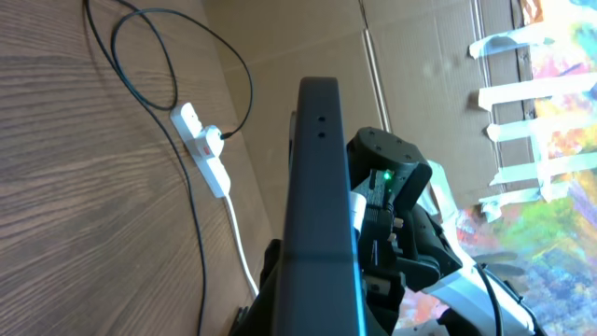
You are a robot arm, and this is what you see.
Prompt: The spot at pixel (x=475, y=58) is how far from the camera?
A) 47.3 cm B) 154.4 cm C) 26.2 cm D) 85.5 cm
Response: D

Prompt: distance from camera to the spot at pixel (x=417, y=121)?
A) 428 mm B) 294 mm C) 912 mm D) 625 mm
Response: C

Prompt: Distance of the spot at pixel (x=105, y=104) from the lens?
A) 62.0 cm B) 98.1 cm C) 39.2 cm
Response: C

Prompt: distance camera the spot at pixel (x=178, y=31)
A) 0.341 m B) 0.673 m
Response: B

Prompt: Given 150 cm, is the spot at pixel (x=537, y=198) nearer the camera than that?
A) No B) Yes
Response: B

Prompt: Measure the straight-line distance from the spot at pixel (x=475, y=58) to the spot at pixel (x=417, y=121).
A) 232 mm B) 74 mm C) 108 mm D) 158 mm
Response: A

